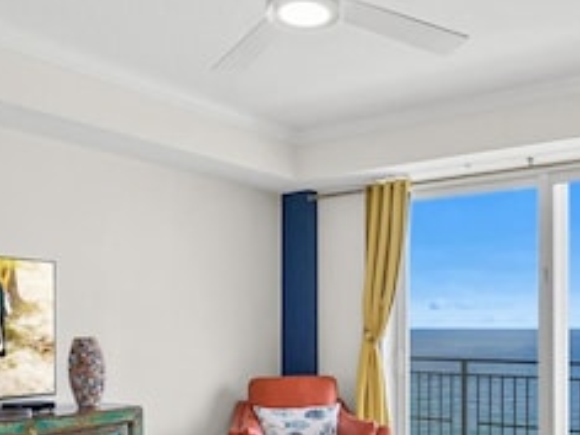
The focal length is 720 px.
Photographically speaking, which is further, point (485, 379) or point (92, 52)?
point (485, 379)

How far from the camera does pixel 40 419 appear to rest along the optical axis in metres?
3.43

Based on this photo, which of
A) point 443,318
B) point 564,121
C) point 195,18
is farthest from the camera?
point 443,318

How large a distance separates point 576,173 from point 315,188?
6.20ft

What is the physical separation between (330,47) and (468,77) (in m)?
0.84

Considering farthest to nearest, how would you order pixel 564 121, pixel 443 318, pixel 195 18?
pixel 443 318
pixel 564 121
pixel 195 18

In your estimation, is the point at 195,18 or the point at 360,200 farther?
the point at 360,200

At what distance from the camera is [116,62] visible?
3.91m

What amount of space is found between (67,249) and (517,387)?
3397 mm

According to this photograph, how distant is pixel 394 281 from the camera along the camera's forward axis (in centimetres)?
493

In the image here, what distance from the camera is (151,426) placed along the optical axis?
4.52 metres

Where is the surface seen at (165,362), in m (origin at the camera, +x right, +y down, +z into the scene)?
(-0.78, 0.95, 4.67)

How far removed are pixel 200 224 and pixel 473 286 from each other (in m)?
1.93

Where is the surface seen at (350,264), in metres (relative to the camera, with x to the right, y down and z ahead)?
(0.46, 0.36, 5.26)

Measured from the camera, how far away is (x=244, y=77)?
162 inches

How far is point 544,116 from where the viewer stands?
13.2 feet

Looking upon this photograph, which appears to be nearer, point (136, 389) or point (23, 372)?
point (23, 372)

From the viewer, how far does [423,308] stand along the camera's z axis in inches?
200

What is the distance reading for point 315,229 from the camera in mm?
5471

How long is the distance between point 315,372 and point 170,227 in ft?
5.00

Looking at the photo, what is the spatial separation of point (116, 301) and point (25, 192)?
0.80 m

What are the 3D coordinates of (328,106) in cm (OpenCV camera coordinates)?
(26, -65, 458)

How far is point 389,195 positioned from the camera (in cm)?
502
